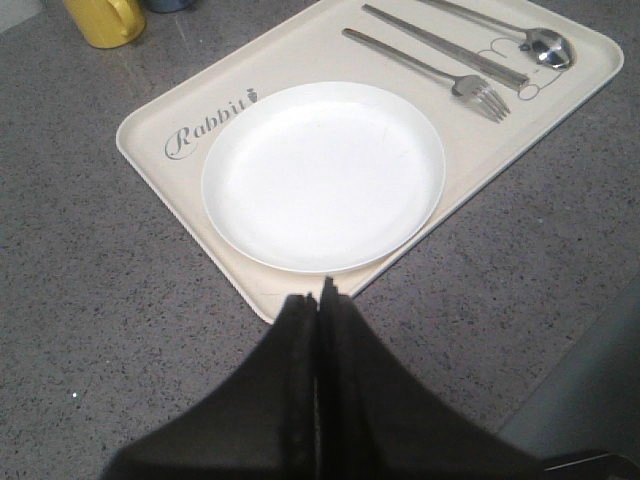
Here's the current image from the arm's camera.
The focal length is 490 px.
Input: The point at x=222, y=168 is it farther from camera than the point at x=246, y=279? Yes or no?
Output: Yes
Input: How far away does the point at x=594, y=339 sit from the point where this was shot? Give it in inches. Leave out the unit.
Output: 11.6
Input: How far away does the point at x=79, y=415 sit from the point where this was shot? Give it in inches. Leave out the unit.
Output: 12.0
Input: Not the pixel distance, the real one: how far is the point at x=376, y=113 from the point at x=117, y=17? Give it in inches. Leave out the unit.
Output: 11.4
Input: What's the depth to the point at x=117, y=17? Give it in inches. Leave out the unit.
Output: 19.6
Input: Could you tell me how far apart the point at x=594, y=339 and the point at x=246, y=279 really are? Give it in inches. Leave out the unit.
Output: 8.7
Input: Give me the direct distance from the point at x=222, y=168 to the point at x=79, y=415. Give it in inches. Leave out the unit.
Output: 7.7
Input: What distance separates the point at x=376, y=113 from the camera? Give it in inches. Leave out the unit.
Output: 16.2
